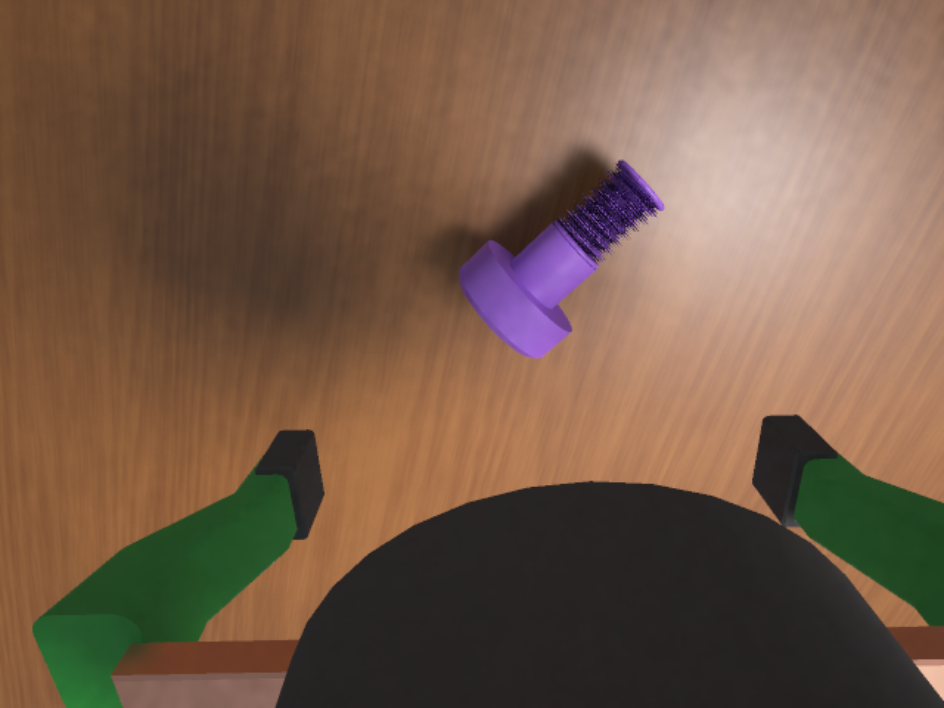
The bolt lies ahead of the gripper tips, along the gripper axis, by 56 millimetres.
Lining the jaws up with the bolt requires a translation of 9 millimetres to the right and 29 millimetres up.
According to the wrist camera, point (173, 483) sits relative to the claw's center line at 70 millimetres down.
